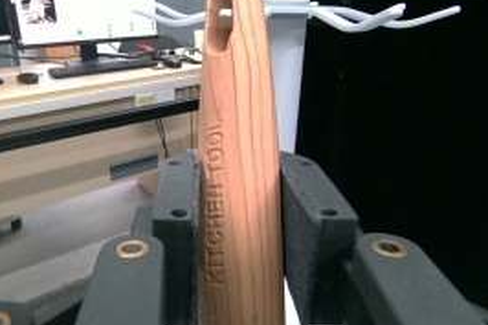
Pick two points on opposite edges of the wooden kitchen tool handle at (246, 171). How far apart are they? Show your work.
Physical size ≈ 1.8 cm
Edges: (202, 171), (279, 171)
Apparent size = 279 - 202 = 77 px
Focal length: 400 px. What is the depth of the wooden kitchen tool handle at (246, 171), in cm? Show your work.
Depth = focal length * physical size / apparent size = 400 * 1.8 / 77 = 9.4 cm
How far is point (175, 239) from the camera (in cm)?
7.6
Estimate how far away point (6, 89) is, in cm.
146.9
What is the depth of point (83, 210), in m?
2.181
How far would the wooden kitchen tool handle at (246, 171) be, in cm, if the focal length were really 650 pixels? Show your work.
Depth = focal length * physical size / apparent size = 650 * 1.8 / 77 = 15.2 cm
